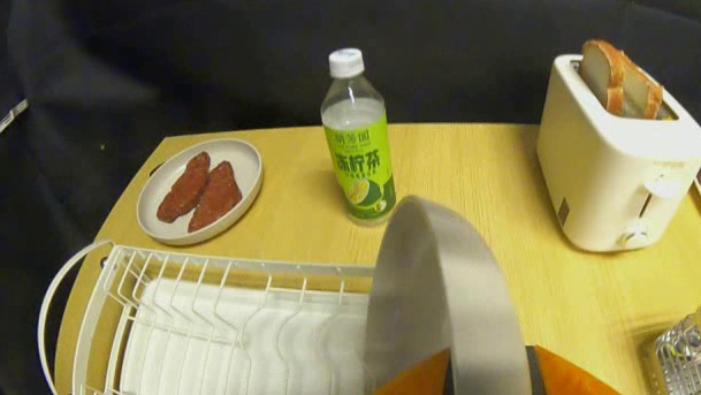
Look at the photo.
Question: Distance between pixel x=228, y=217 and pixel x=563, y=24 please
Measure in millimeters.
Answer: Best guess: 569 mm.

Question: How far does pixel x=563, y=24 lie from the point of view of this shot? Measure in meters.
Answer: 0.462 m or so.

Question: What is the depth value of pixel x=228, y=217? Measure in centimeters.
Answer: 43.7 cm, roughly.

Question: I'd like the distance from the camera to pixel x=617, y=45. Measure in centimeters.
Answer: About 46.9 cm from the camera.

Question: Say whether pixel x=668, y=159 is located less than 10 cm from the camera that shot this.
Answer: no

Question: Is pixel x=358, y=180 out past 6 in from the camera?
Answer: yes

